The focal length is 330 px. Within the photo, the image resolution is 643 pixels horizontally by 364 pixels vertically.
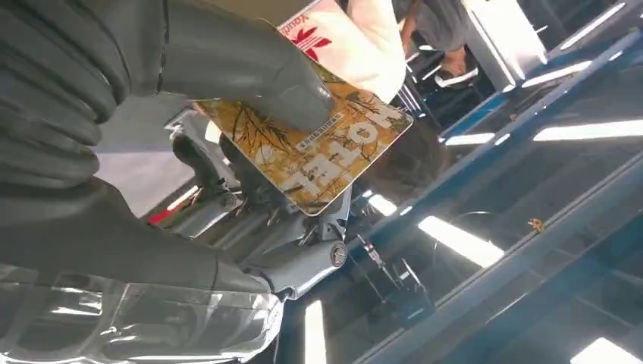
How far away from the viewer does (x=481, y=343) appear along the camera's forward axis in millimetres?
2028

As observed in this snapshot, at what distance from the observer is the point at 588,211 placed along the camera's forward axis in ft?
6.671

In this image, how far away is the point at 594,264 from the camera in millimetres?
1934

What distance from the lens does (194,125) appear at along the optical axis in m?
3.634

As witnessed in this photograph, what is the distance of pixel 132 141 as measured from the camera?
3077 mm

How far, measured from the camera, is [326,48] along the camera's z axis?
26.62 inches
